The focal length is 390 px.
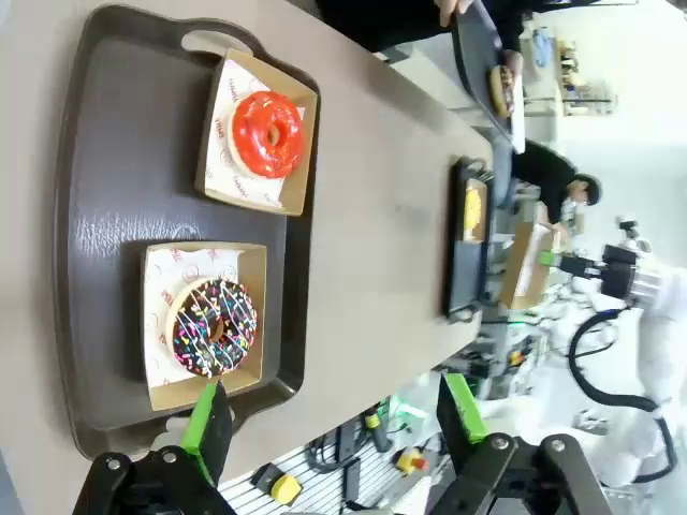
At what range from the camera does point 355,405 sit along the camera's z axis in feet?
2.041

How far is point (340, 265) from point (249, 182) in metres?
0.201

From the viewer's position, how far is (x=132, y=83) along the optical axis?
11.04 inches

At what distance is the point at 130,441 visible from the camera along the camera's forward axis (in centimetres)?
29.4

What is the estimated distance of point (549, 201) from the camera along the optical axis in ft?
8.372

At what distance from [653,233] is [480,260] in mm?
4073

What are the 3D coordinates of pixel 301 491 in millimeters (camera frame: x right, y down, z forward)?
(-92, 504, 747)

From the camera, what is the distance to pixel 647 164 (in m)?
3.397

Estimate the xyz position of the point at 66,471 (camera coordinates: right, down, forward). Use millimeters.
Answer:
(-251, 189, 249)

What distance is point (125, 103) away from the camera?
27.9cm

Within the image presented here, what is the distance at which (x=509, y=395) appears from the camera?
2502 millimetres

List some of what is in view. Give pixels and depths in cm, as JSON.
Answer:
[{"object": "purple-white sprinkled chocolate donut", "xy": [216, 327], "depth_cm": 33.6}, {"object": "red donut", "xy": [266, 133], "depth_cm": 36.1}]

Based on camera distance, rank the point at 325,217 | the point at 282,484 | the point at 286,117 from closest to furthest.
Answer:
1. the point at 286,117
2. the point at 325,217
3. the point at 282,484

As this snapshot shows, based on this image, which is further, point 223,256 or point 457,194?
point 457,194

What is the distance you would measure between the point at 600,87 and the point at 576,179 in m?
2.553

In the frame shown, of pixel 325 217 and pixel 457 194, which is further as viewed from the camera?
pixel 457 194

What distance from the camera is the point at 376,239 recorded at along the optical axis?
0.619 meters

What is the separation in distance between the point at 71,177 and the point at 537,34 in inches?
193.60
